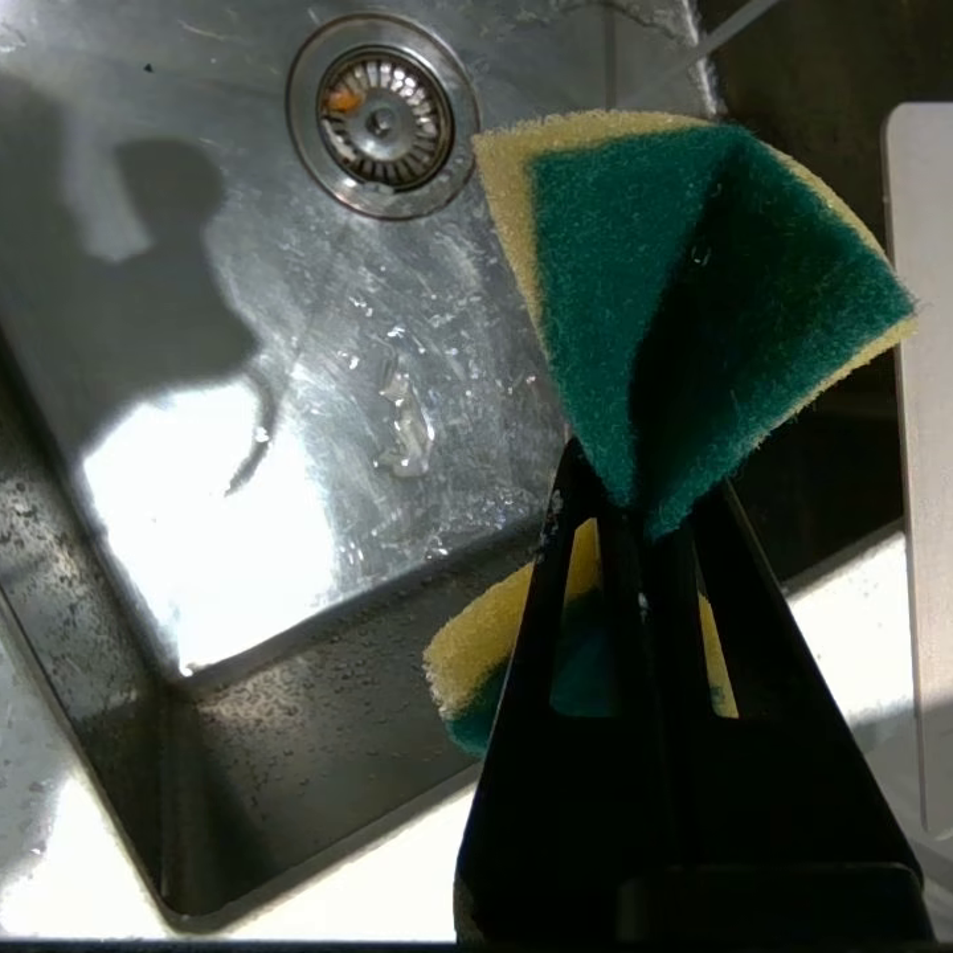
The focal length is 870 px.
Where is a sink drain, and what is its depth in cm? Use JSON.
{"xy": [379, 90], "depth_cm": 50.9}
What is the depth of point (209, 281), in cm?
47.3
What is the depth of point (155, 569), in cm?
46.9
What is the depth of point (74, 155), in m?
0.44
